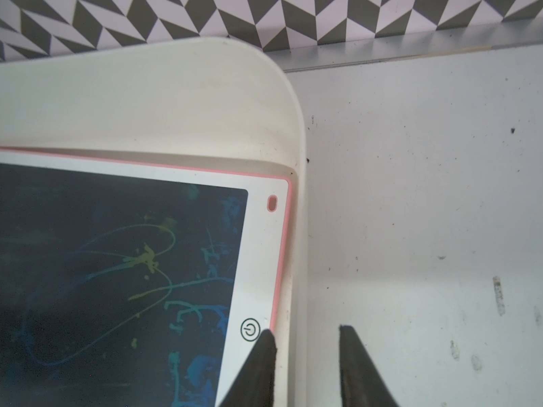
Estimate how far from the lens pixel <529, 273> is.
About 0.136 m.
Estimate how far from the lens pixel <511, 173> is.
About 0.153 m.
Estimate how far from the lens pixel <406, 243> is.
About 0.154 m.
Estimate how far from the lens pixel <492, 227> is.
About 0.147 m.
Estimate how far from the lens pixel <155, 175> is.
About 0.165 m.
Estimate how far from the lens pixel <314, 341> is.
About 0.149 m.
